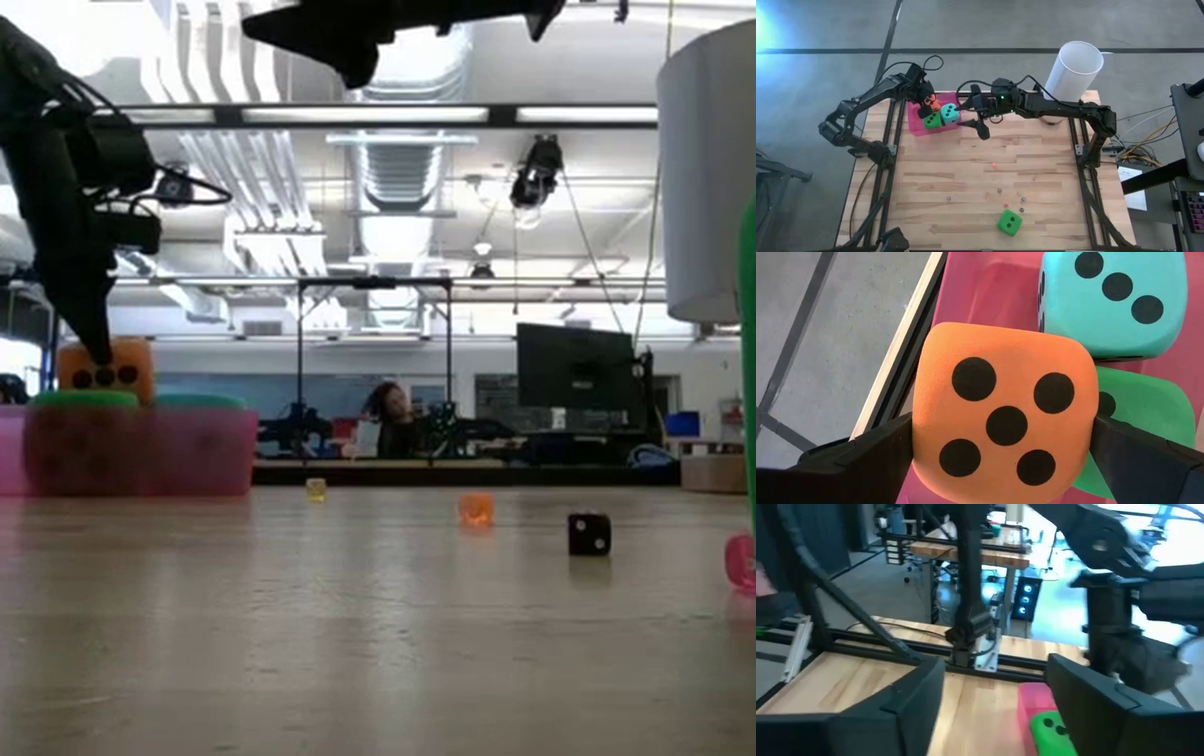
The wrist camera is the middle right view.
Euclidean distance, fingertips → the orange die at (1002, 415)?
0.6 inches.
